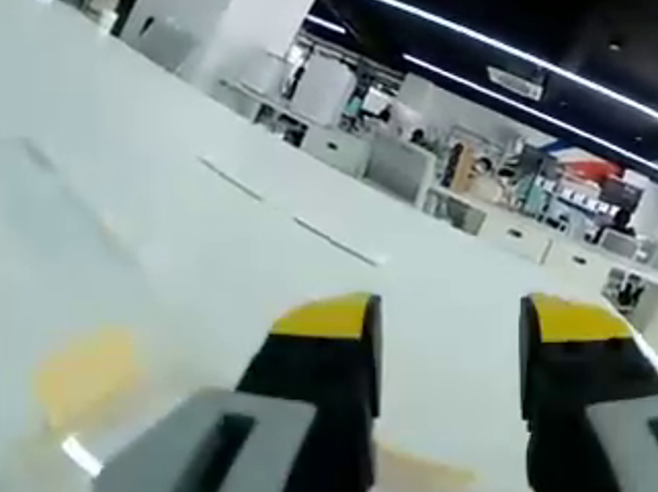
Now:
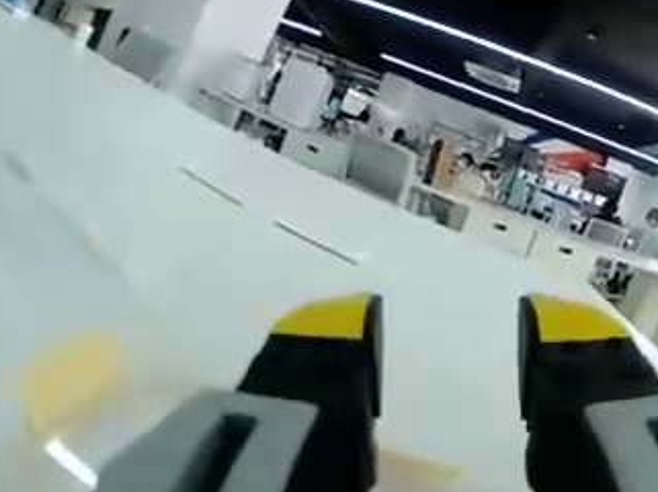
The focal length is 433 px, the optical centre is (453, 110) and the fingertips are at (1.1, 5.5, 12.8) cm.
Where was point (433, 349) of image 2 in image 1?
[441, 351]
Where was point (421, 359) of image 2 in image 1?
[427, 361]
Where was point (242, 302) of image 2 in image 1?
[260, 297]
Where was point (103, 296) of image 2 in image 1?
[120, 288]
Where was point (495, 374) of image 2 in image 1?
[498, 375]
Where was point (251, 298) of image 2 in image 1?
[268, 294]
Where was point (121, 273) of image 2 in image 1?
[139, 265]
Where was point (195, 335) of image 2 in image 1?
[213, 330]
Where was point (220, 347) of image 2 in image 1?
[237, 344]
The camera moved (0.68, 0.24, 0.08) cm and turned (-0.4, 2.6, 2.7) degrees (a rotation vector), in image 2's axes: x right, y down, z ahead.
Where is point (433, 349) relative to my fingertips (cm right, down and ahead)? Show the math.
Same point in image 1: (441, 351)
Lens distortion: too large to triangulate
Depth ≈ 32.8 cm
Right of the camera ≈ -1.7 cm
Down from the camera ≈ 20.3 cm
From the fingertips = (right, down, depth) - fingertips = (-1.7, 20.3, 32.8) - (1.1, 5.5, 12.8) = (-2.8, 14.8, 20.0) cm
Between the fingers? no
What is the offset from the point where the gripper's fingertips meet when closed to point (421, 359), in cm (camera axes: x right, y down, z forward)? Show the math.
Same point in image 1: (427, 361)
Lens distortion: too large to triangulate
Depth ≈ 30.0 cm
Right of the camera ≈ -2.5 cm
Down from the camera ≈ 19.6 cm
From the fingertips = (right, down, depth) - fingertips = (-2.5, 19.6, 30.0) - (1.1, 5.5, 12.8) = (-3.6, 14.1, 17.2) cm
Between the fingers? no
